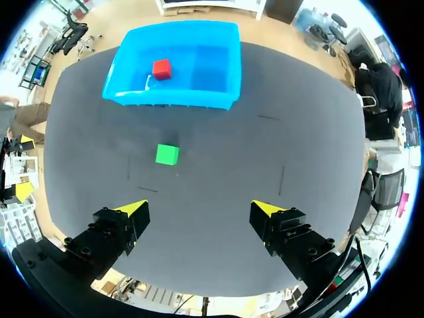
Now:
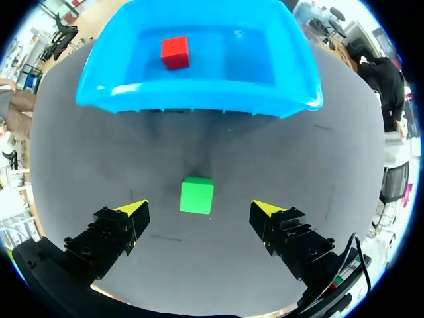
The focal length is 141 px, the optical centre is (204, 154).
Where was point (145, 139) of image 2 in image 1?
[141, 122]
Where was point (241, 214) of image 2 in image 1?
[197, 174]
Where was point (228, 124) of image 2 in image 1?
[191, 114]
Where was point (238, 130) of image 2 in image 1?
[197, 117]
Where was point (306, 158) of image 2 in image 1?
[250, 138]
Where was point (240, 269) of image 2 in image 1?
[201, 225]
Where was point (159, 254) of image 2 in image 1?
hidden
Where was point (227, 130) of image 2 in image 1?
[190, 117]
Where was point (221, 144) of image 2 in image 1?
[186, 126]
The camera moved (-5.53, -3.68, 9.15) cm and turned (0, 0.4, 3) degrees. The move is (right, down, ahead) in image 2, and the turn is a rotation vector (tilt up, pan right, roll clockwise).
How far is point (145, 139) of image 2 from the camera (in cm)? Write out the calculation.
Same point in image 1: (141, 122)
Lens distortion: too large to triangulate
Depth by eye: about 15.6 cm
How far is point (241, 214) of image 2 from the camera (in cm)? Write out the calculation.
Same point in image 1: (197, 174)
Lens distortion: too large to triangulate
Depth by eye: about 15.3 cm
